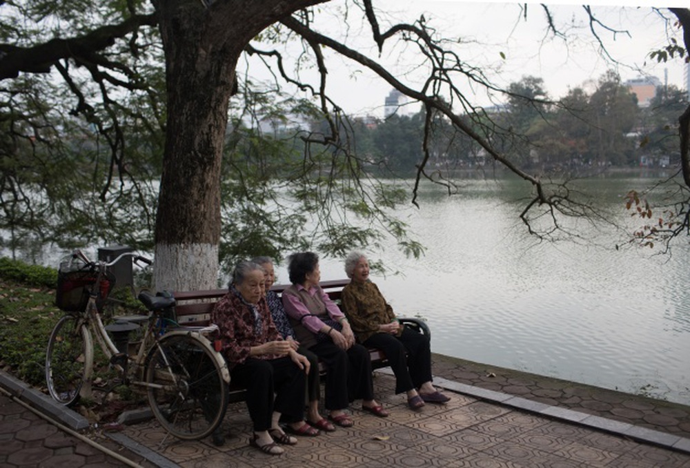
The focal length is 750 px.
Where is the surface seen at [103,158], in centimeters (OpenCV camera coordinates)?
(-418, -131, 1298)

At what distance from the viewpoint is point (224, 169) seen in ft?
34.6

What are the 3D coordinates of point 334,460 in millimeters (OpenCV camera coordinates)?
(-53, 1192, 3959)

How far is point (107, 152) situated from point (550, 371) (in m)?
8.55

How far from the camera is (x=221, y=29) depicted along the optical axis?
5.68 metres

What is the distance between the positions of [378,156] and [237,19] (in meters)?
4.22

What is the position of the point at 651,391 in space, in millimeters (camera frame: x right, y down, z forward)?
(3058, 1568, 7500)

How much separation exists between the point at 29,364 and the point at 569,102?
5.79m

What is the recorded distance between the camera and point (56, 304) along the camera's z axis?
4.81m

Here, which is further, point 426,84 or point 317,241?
point 317,241

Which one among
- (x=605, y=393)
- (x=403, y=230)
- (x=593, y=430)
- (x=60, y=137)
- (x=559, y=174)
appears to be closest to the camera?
(x=593, y=430)

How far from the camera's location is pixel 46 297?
888cm

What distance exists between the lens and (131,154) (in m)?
11.7

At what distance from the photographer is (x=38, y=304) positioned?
8305 mm

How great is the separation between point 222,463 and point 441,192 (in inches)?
623

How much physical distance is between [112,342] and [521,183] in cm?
1509

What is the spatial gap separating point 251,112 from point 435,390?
5948 mm

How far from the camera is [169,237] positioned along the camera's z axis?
582 centimetres

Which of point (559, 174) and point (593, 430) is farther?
point (559, 174)

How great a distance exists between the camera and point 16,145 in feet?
44.9

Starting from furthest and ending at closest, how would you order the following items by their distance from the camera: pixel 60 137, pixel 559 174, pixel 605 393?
pixel 60 137 > pixel 559 174 > pixel 605 393

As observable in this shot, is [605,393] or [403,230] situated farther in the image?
[403,230]

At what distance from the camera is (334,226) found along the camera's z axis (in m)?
10.1
